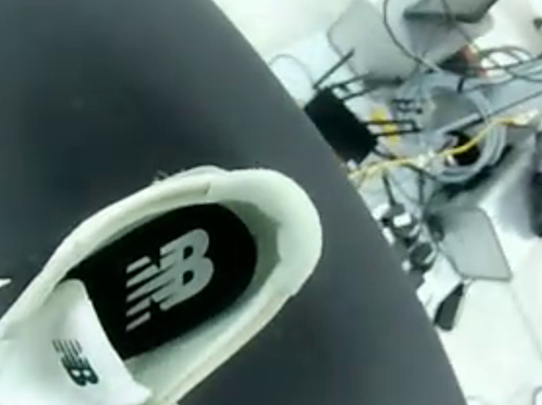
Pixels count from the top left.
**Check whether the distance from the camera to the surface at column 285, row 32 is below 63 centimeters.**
Nope

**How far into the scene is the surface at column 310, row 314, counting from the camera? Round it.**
26 centimeters

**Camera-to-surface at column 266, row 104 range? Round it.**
27 centimeters

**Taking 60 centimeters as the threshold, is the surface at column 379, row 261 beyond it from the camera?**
Nope

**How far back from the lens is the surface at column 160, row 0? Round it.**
26 centimeters

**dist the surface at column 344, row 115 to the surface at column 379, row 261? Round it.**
79 centimeters

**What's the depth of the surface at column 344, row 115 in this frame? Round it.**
102 centimeters

